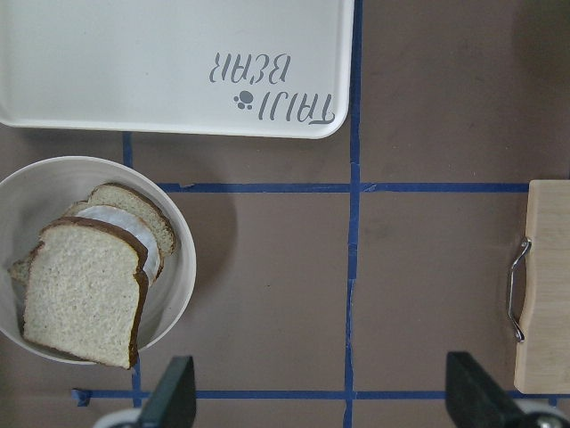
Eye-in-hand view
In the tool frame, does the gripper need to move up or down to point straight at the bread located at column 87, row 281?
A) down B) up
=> A) down
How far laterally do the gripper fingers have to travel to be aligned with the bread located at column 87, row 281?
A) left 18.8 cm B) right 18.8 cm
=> A) left 18.8 cm
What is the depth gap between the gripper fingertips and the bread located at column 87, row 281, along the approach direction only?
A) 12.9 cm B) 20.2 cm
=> B) 20.2 cm
